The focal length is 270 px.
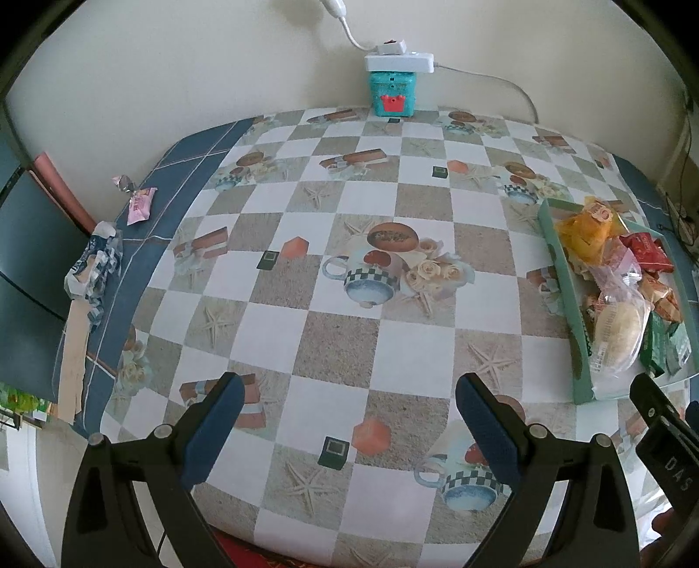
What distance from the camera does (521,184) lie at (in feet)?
0.94

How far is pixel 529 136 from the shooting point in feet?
1.12

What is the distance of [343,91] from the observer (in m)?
0.42

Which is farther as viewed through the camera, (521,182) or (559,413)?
(521,182)

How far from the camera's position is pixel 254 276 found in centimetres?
27.1

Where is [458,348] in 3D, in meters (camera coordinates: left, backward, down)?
(-0.093, -0.209, 0.041)

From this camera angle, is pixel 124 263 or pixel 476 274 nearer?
pixel 476 274

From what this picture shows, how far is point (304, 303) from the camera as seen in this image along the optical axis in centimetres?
24.9

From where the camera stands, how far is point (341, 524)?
0.502 feet

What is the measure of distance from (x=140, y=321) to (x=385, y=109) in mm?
508

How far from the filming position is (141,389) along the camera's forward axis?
0.23m

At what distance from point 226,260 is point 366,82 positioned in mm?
428

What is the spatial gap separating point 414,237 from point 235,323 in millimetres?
201

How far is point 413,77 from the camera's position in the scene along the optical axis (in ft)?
1.06

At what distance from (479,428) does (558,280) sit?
0.23m

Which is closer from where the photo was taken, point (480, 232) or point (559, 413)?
point (559, 413)

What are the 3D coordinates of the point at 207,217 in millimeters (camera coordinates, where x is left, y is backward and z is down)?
(201, -333, -118)

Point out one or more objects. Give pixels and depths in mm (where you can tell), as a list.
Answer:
- tray (562, 280): 208 mm
- teal box (392, 95): 354 mm
- pink candy (141, 206): 355 mm
- crumpled wrapper (94, 271)
